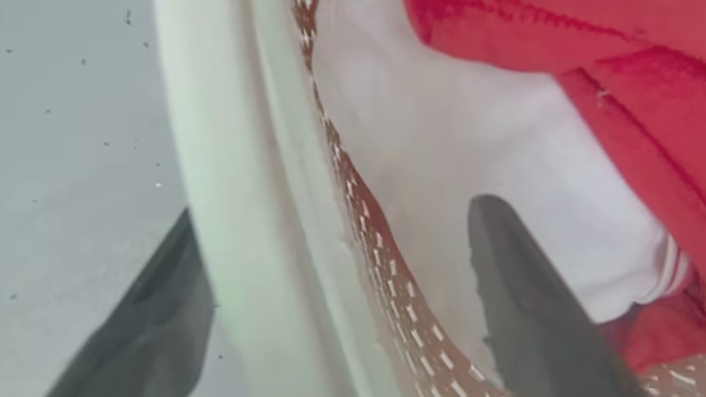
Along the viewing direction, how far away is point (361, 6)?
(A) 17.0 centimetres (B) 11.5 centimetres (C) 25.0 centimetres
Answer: (A)
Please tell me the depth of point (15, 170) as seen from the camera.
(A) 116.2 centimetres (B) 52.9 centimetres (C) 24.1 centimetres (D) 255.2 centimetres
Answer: (C)
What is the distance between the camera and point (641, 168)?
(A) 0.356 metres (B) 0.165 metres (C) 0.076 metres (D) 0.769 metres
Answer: (B)
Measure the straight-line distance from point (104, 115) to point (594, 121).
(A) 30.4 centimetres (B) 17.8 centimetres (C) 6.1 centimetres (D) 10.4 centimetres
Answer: (B)
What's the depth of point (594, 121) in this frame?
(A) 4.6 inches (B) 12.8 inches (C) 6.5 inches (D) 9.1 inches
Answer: (C)
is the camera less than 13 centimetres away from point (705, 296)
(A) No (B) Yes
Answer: (A)
